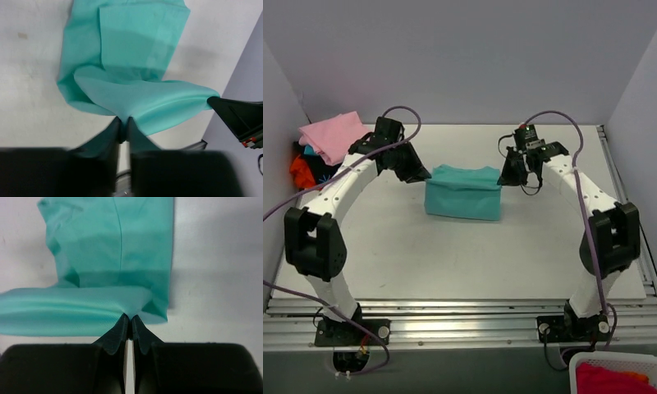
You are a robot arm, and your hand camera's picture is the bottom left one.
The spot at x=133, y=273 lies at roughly 0.272 meters from the camera.
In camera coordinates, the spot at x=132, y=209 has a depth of 0.235 meters.
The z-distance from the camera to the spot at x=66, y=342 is 0.409 meters.
